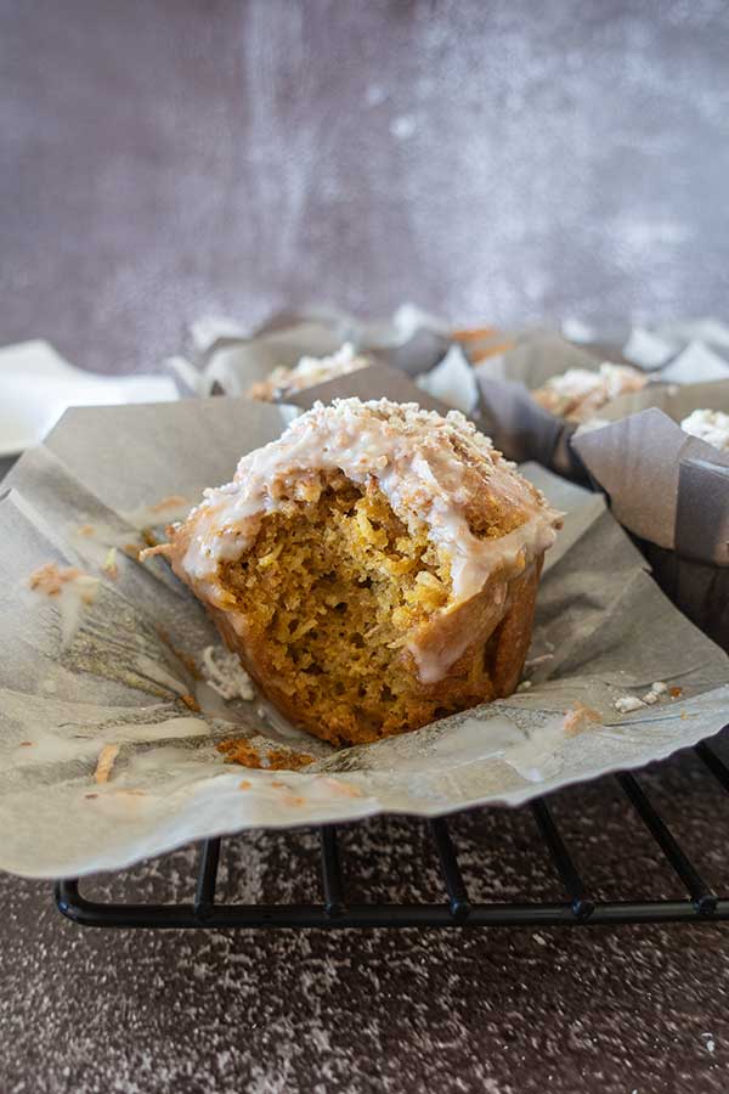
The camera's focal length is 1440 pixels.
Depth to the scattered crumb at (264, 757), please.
Approximately 26.8 cm.
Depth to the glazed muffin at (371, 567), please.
Approximately 26.8 cm.
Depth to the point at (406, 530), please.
Approximately 26.6 cm.
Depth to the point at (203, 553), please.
Approximately 27.3 cm.
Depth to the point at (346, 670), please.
Approximately 27.9 cm.
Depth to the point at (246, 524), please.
Approximately 27.0 cm.
